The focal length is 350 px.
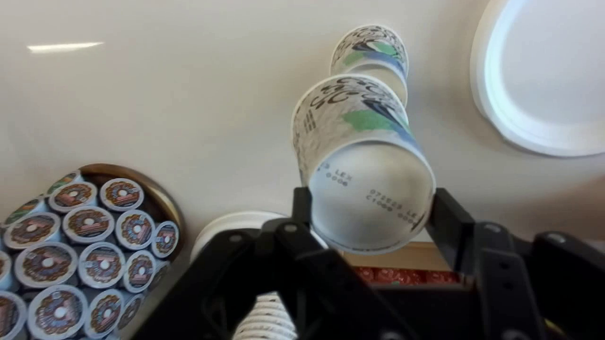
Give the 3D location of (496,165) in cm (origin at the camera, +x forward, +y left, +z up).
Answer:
(41.7, -23.0, 0.7)

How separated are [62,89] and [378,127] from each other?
454 mm

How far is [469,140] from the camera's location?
1.335 ft

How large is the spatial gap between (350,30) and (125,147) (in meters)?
0.336

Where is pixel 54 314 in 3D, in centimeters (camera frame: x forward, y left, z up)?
(32.6, 23.5, -13.5)

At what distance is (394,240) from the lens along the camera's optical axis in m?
0.177

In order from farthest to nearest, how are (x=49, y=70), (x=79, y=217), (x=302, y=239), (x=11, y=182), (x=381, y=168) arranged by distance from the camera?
(x=11, y=182) → (x=49, y=70) → (x=79, y=217) → (x=381, y=168) → (x=302, y=239)

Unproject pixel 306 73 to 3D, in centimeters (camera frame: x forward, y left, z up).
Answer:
(39.3, -0.2, 11.1)

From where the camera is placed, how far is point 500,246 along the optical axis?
113mm

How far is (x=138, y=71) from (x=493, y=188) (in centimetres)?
46.0

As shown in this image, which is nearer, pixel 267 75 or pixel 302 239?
pixel 302 239

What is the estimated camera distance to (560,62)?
351mm

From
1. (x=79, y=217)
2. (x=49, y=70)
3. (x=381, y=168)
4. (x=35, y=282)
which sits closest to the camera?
(x=381, y=168)

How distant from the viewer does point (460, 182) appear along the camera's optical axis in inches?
17.13

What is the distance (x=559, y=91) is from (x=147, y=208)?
0.508 m

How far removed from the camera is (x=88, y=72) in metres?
0.431

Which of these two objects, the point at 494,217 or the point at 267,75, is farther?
the point at 494,217

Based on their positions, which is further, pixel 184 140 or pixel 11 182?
pixel 11 182

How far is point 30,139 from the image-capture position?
19.48 inches

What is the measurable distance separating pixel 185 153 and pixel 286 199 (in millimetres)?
151

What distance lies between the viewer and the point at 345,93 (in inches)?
8.63

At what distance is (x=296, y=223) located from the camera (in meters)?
0.128

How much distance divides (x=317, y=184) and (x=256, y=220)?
330 millimetres
